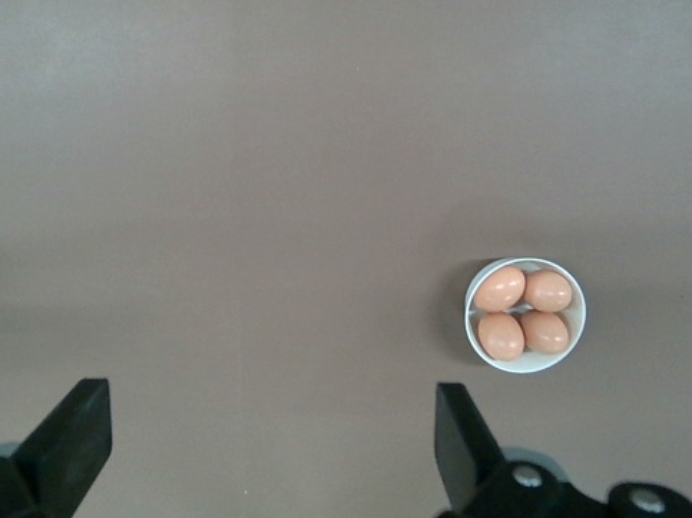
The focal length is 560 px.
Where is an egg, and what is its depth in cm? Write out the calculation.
Position in the image: (500, 291)
Opposite edges: (481, 310), (521, 270)
Size in pixels = √((521 - 481)² + (310 - 270)²) = 57 px
Real size ≈ 5.5 cm
Depth = focal length × real size / size in pixels = 560 × 5.5 / 57 = 54.0 cm
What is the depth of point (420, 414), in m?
0.606
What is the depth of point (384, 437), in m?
0.611
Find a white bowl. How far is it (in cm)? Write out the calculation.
Position in the image: (532, 361)
Opposite edges: (464, 315), (585, 315)
Size in pixels = 585 - 464 = 121 px
Real size ≈ 11.7 cm
Depth = focal length × real size / size in pixels = 560 × 11.7 / 121 = 54.1 cm
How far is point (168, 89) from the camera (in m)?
0.559
